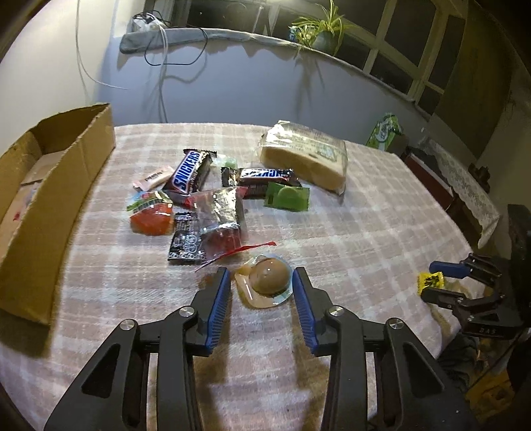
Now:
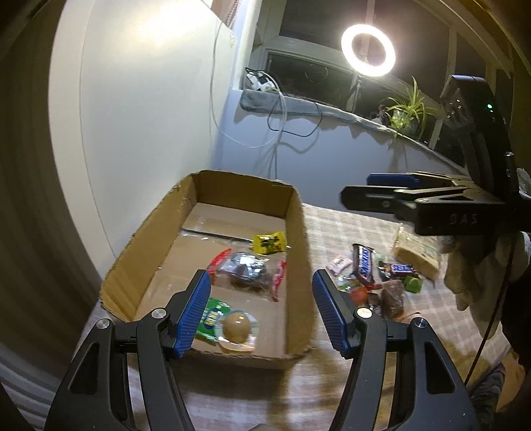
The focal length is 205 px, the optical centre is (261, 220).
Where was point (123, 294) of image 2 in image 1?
out of view
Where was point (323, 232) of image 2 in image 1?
[155, 146]
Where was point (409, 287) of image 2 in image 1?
[278, 201]
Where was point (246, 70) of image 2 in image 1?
[135, 16]
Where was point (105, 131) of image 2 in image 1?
out of view
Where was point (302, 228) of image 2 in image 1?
[82, 142]
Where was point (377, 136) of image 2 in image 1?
[279, 52]
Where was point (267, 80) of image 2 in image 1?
[152, 19]
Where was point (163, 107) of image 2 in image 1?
out of view
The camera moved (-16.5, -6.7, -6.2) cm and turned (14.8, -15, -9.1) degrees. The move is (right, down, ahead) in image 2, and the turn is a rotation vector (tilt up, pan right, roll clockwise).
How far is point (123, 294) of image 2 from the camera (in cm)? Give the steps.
In image 1: out of view, so can't triangulate
Estimated depth ≈ 14.5 cm
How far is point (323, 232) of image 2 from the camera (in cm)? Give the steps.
In image 1: (155, 146)
Lens distortion: too large to triangulate
Estimated depth ≈ 33.6 cm
